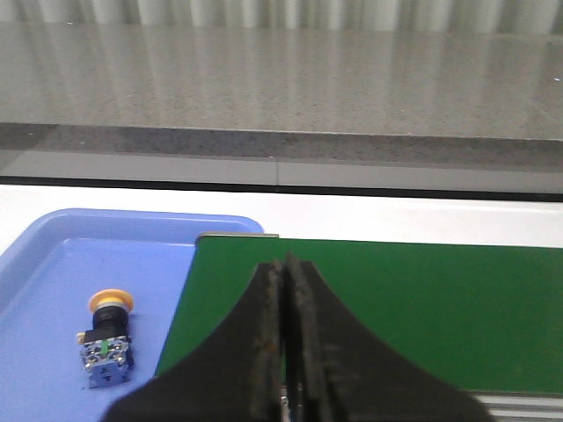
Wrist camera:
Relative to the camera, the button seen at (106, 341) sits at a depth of 35.0 cm.
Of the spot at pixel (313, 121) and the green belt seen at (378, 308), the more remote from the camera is the spot at pixel (313, 121).
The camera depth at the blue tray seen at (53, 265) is 47.0 cm.
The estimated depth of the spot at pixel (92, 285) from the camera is 44.6 cm.
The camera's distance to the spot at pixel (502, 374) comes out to 28.5 cm.
